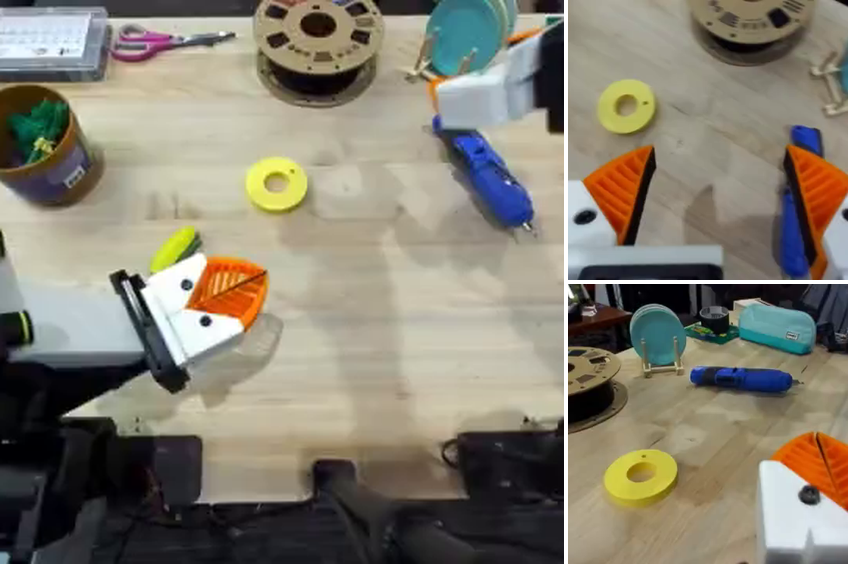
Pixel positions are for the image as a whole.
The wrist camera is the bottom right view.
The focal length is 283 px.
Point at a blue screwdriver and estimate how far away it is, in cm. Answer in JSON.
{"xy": [741, 377], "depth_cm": 55.6}
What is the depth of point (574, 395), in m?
0.440
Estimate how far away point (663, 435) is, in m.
0.451
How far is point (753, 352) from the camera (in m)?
0.759
